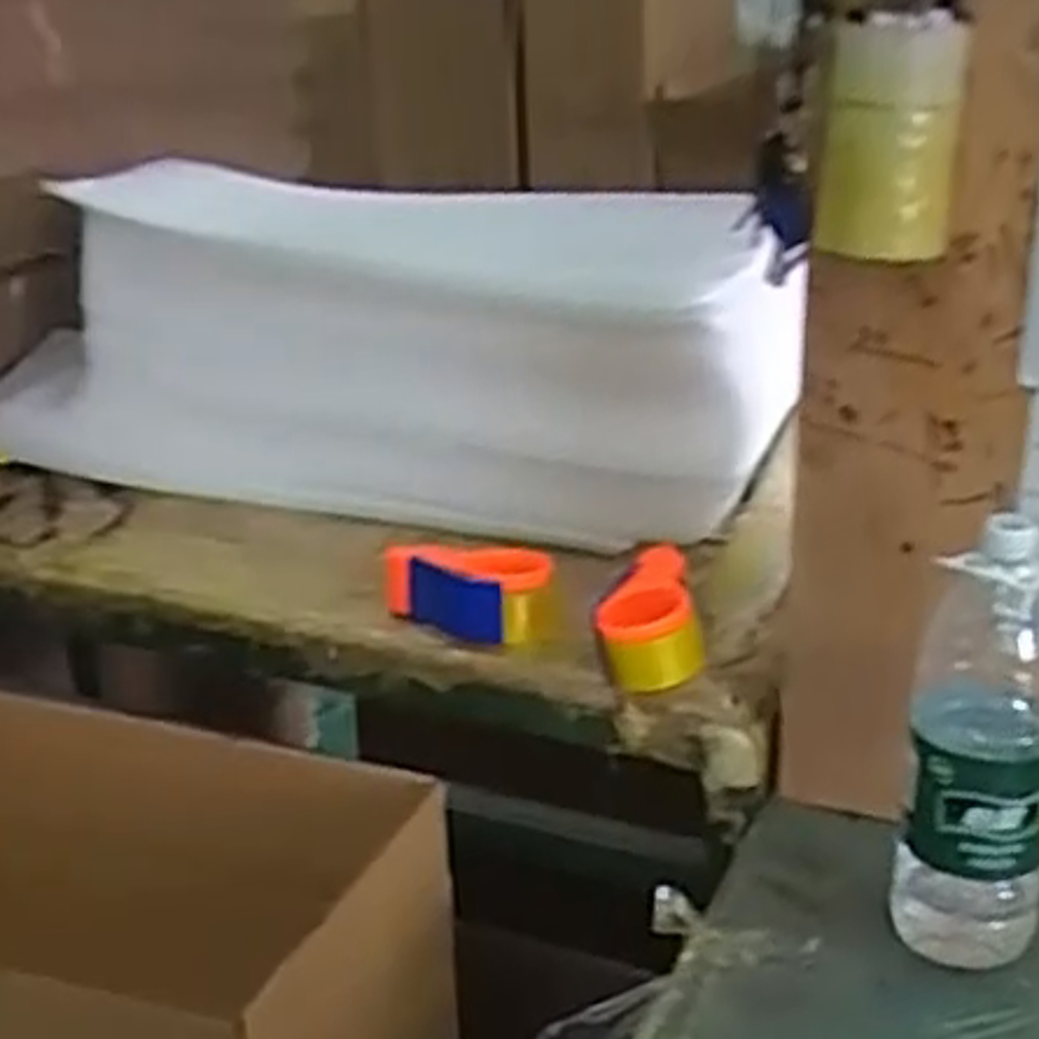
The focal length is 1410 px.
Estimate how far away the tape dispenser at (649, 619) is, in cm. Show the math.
Edges: (649, 547), (648, 694)
Real size ~ 12.6 cm
Size in pixels = sqrt((649 - 648)**2 + (694 - 547)**2) = 147 px
Distance from the camera = focal length * real size / size in pixels = 1410 * 12.6 / 147 = 120.9 cm
